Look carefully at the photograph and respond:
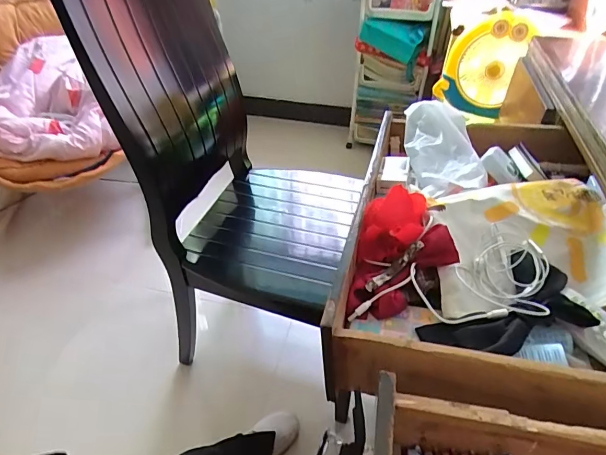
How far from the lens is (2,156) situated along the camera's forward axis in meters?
1.353

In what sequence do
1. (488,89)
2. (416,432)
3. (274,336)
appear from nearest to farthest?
1. (416,432)
2. (488,89)
3. (274,336)

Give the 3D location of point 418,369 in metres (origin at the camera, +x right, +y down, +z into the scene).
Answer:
(0.113, 0.138, 0.401)

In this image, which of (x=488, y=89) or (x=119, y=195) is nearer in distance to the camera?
(x=488, y=89)

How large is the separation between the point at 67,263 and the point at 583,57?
1849 mm

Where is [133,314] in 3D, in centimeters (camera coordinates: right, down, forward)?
(-57.5, 29.6, 140.3)

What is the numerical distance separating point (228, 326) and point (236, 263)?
1.991 ft

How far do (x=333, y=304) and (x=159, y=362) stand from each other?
1.179m

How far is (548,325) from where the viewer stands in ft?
1.459

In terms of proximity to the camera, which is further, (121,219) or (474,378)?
(121,219)

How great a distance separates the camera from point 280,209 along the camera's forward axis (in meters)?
1.008

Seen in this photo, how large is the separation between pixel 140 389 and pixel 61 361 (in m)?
0.324

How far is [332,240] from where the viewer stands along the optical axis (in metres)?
0.889

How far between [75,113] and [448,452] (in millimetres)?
1542

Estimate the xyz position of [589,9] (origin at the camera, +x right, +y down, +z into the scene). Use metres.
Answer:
(0.866, -0.658, 1.246)

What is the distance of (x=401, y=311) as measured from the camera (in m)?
0.473

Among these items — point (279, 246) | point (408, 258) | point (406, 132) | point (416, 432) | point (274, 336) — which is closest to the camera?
point (416, 432)

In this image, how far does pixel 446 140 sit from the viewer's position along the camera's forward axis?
0.685 m

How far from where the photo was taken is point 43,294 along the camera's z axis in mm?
1489

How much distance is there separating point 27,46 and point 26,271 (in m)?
0.848

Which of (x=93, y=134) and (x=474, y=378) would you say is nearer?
(x=474, y=378)

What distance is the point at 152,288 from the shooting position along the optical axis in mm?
1356

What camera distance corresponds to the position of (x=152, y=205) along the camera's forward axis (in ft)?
2.700
